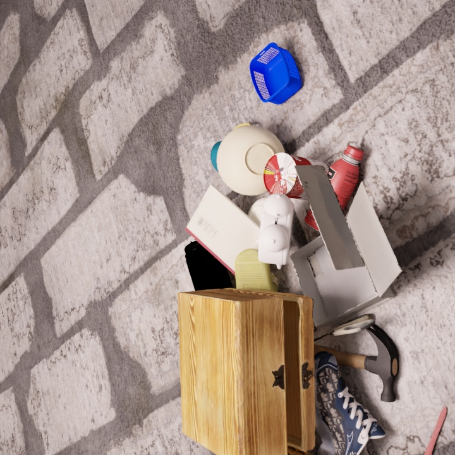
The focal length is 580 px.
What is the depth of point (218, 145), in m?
1.271
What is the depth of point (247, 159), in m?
1.176
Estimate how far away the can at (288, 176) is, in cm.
116.7
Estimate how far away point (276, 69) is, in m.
1.229
